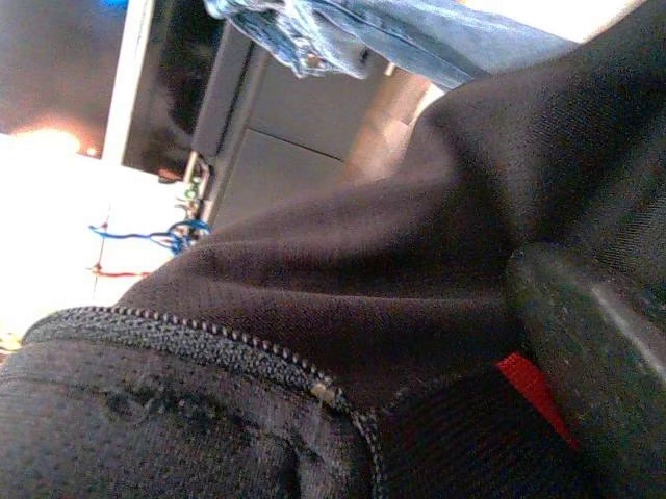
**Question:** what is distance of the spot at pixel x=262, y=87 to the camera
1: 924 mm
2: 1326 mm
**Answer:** 1

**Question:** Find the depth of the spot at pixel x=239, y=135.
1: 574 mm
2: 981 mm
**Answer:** 2

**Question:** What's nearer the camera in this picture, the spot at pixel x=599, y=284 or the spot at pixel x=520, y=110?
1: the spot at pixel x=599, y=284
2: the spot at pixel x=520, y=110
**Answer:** 1

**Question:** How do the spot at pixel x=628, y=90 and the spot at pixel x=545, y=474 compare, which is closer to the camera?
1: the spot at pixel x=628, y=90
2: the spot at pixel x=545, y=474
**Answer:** 2

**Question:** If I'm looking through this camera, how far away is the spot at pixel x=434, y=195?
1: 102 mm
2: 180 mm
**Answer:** 1

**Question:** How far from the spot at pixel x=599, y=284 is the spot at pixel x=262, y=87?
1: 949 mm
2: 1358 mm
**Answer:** 1

